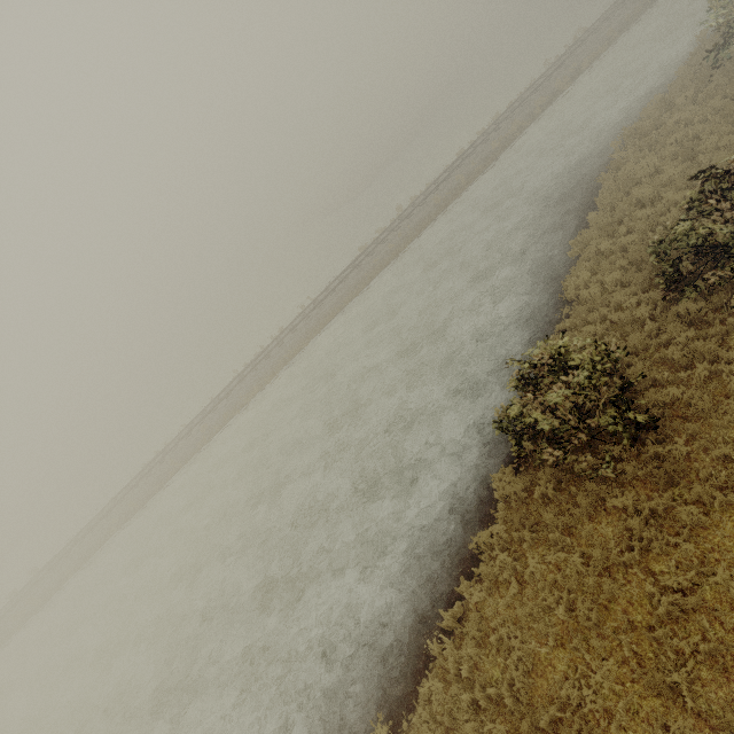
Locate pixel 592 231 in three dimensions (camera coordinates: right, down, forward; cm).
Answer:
(827, -498, 1346)

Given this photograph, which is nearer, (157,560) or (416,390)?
(416,390)

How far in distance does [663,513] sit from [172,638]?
17.6m

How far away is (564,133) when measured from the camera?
2233 cm

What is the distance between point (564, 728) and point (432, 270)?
1952 centimetres

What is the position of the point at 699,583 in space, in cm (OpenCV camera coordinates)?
(556, 362, 614)

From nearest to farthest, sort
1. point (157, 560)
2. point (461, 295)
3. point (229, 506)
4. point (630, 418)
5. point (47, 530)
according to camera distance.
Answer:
point (630, 418) → point (461, 295) → point (229, 506) → point (157, 560) → point (47, 530)

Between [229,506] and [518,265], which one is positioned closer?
[518,265]

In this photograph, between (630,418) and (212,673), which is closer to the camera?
(630,418)

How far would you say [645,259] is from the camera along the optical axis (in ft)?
36.7

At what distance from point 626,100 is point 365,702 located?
28.6 m

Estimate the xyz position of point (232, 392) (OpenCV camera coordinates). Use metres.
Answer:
(-10.37, 1.99, 28.23)

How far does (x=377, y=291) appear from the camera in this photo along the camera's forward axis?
2520 centimetres

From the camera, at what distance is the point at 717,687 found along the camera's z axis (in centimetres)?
533

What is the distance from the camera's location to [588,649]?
6.47m

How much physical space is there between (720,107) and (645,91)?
729 centimetres

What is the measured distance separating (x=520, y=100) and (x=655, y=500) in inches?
1365

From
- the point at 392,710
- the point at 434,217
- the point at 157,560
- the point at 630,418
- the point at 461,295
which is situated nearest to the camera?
the point at 630,418

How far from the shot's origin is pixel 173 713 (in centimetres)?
1212

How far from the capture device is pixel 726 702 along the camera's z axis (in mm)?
5160

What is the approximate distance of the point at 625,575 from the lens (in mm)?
6543

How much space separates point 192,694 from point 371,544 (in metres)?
8.01
